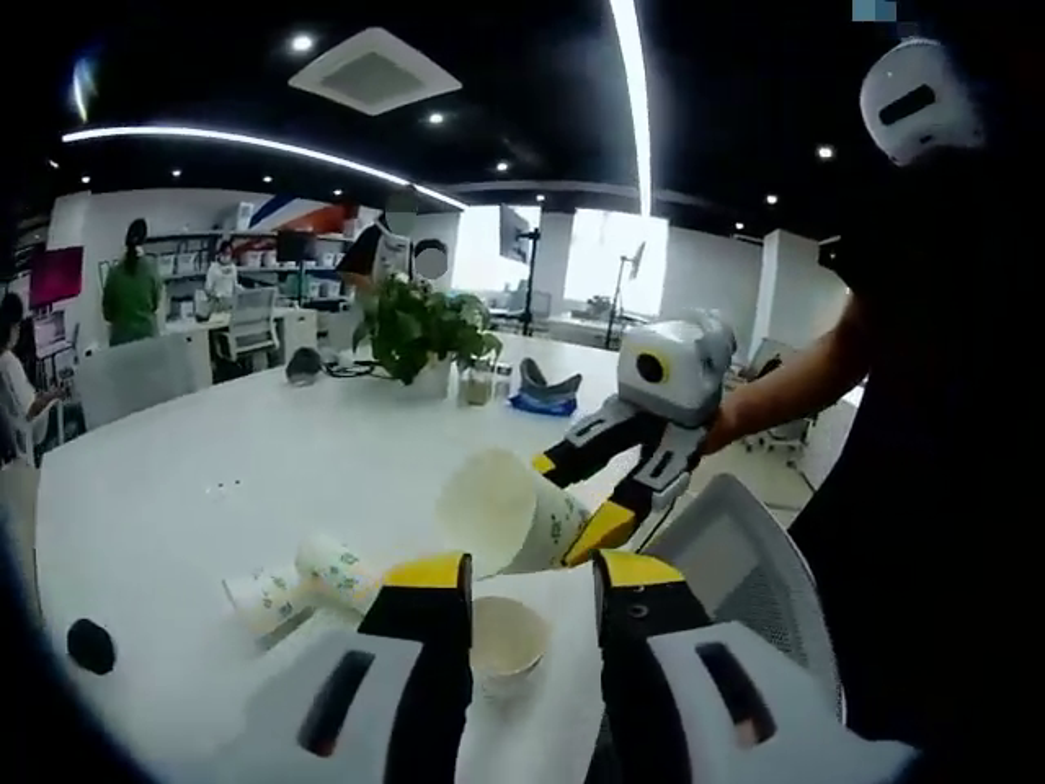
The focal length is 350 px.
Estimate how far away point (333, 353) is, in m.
1.085
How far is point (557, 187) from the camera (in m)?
4.648
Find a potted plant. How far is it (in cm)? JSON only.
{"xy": [422, 335], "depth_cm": 77.2}
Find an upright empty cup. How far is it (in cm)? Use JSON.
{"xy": [506, 639], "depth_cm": 19.2}
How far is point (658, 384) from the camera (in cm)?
22.8
